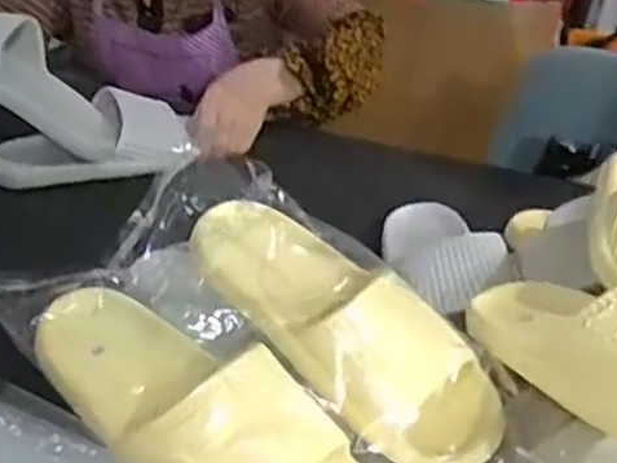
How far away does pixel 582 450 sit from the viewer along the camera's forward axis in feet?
1.622

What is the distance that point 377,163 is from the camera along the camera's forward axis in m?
1.125

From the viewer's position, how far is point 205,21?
125.2cm

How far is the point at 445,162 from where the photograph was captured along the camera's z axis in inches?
45.72

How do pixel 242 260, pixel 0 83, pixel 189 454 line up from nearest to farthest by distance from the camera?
pixel 189 454 → pixel 242 260 → pixel 0 83

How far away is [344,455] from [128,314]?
179 mm

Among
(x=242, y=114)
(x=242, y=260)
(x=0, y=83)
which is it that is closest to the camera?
(x=242, y=260)

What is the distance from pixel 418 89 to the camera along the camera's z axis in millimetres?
1932

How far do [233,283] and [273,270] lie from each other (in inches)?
1.51

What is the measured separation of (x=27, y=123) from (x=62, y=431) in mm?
494

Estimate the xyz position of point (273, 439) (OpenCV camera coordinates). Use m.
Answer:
(-0.021, 0.128, 0.503)

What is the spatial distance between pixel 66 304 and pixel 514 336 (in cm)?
31.8

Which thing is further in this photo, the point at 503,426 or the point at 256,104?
the point at 256,104

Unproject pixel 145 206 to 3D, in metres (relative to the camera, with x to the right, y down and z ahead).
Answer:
(-0.120, -0.018, 0.611)

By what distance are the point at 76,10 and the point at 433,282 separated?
845mm

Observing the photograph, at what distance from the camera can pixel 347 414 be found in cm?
52.0

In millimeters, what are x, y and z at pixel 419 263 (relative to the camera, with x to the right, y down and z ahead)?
(103, 31, 789)

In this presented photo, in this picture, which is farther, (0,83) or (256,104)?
(256,104)

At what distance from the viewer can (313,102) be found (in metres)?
1.053

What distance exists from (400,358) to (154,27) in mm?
856

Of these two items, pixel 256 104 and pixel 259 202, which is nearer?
pixel 259 202

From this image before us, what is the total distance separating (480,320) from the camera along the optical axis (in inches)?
24.61

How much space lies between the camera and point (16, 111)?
912mm
